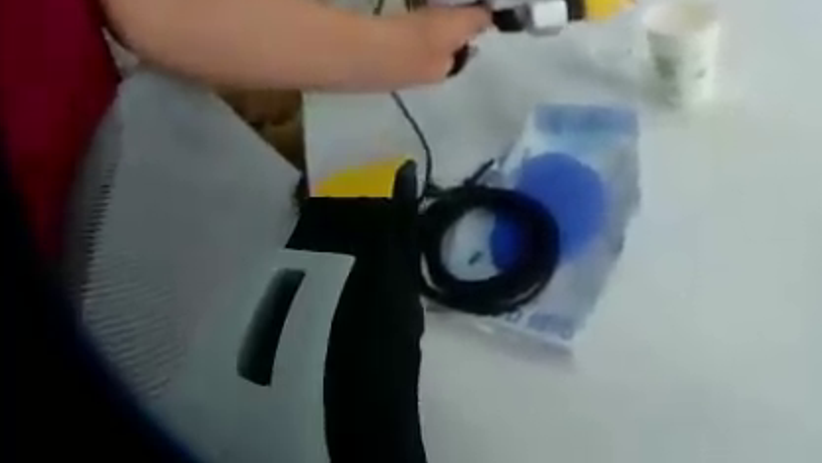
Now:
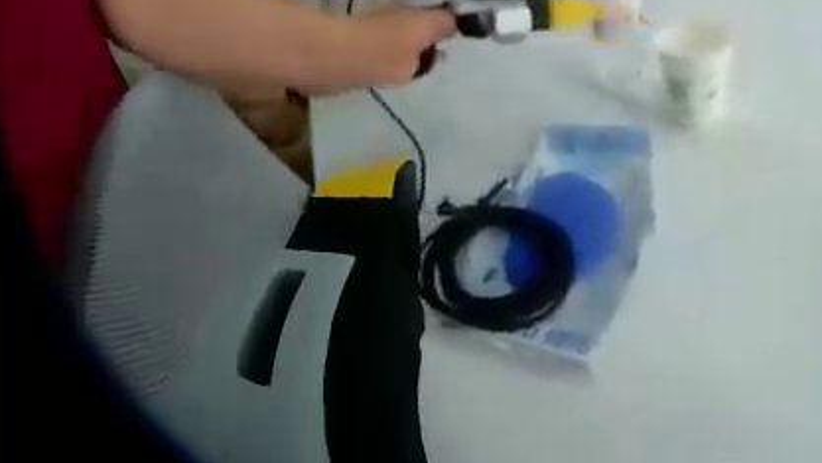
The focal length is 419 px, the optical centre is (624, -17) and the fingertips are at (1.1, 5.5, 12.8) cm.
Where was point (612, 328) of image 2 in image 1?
[597, 310]
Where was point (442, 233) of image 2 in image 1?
[429, 215]
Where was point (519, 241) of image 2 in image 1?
[505, 222]
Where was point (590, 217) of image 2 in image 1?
[577, 198]
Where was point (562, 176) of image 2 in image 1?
[550, 156]
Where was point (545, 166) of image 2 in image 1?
[532, 147]
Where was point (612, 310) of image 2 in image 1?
[597, 292]
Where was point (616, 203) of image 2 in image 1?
[602, 183]
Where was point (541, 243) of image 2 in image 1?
[526, 224]
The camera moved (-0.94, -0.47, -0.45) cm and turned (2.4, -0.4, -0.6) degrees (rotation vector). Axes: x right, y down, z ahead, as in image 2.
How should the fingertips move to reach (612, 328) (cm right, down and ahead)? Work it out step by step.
Match in image 1: (597, 310)
Lens distortion: too large to triangulate
Depth ≈ 18.6 cm
Right of the camera ≈ -0.7 cm
Down from the camera ≈ 20.5 cm
Offset = (right, down, depth) − fingertips = (-0.7, 20.5, 18.6) − (1.1, 5.5, 12.8) = (-1.8, 15.0, 5.8) cm
Is that point where the fingertips would close? no
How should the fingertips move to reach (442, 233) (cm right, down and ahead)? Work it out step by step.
Match in image 1: (429, 215)
Lens distortion: too large to triangulate
Depth ≈ 24.2 cm
Right of the camera ≈ -13.1 cm
Down from the camera ≈ 18.1 cm
Offset = (right, down, depth) − fingertips = (-13.1, 18.1, 24.2) − (1.1, 5.5, 12.8) = (-14.2, 12.6, 11.4) cm
Is that point where the fingertips would close? no
